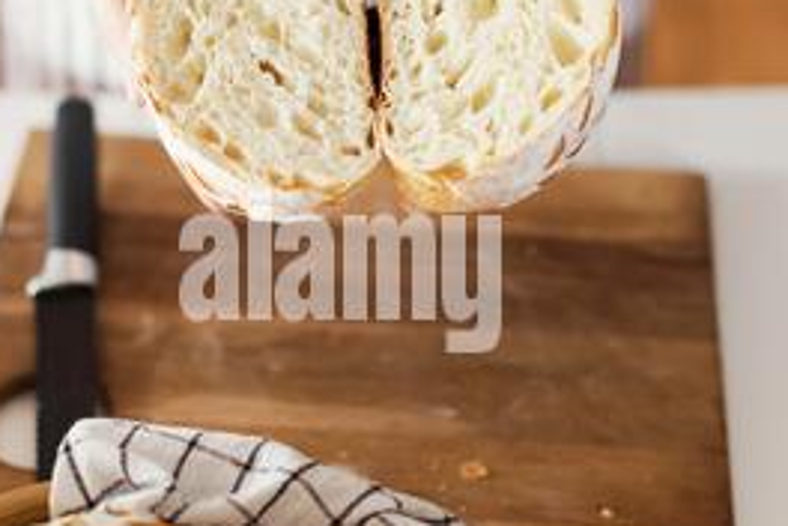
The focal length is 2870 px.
- camera depth of pixel (40, 28): 5.6 feet.
- direct distance the kitchen knife seen at (67, 285)–the wooden cutting board seen at (395, 390): 0.6 feet.
- viewer distance to the wooden cutting board: 4.5 feet.
